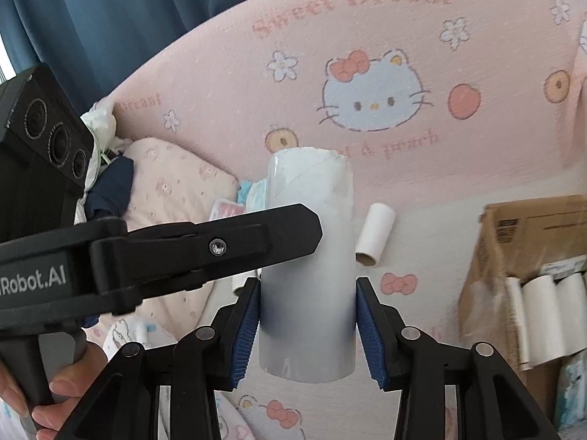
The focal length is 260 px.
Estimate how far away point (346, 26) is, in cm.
33.2
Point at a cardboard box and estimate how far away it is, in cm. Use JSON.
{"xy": [522, 238], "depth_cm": 18.2}
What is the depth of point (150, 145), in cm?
51.4
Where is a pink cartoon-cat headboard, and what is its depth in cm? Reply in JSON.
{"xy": [435, 73], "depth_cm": 34.6}
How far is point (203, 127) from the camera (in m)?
0.507
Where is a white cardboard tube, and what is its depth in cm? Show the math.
Position in the image: (379, 221)
Opposite edges: (363, 264), (385, 205)
Size in pixels = sqrt((385 - 363)**2 + (264 - 205)**2) = 63 px
True size ~ 10.2 cm
Depth = focal length * true size / size in pixels = 260 * 10.2 / 63 = 42.1 cm
